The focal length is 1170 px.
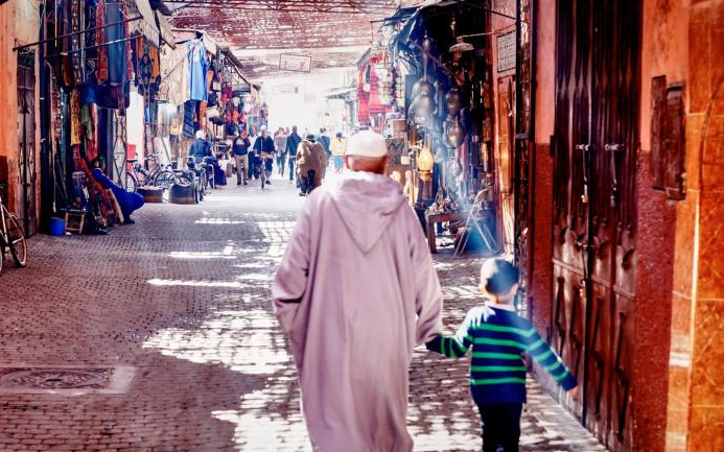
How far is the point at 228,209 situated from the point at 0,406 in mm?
19744

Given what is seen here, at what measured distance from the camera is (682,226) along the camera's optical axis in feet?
16.8

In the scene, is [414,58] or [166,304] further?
[414,58]

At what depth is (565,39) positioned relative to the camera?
7.83 m

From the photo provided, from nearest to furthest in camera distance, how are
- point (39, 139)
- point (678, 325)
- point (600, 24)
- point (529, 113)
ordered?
1. point (678, 325)
2. point (600, 24)
3. point (529, 113)
4. point (39, 139)

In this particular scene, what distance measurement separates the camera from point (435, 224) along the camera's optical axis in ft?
61.6

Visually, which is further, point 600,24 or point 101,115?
point 101,115

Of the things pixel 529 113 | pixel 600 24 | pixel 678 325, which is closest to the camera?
pixel 678 325

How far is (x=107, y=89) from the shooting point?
862 inches

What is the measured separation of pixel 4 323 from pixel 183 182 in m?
18.5

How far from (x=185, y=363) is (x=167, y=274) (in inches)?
226

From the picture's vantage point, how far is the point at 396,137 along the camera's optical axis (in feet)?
83.3

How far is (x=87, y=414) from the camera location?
736 cm

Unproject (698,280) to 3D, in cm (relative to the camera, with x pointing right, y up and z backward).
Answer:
(140, -23, -494)

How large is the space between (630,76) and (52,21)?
1531 centimetres

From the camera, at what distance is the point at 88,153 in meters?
23.8

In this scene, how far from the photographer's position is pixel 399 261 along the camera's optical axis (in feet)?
18.5

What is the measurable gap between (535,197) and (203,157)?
2541cm

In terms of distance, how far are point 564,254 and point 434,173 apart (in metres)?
13.9

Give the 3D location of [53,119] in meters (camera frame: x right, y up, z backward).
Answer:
(-5.36, 1.86, -20.26)

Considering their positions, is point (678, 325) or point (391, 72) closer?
point (678, 325)

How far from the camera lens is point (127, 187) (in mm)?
30114

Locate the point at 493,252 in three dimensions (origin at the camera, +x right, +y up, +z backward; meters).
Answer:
(1.92, -0.38, -17.25)
